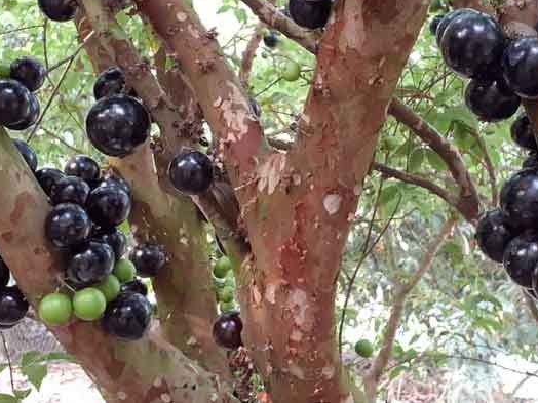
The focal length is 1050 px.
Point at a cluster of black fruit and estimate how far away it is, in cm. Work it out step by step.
Pixel: (100, 239)
Edge pixels: (65, 165), (141, 335)
Size in pixels = sqrt((141 - 65)**2 + (335 - 165)**2) = 186 px
Actual size ~ 7.5 cm
Depth = focal length * actual size / size in pixels = 1050 * 7.5 / 186 = 42.3 cm
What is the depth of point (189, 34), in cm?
40.1
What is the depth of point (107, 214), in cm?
43.9
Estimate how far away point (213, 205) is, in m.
0.43
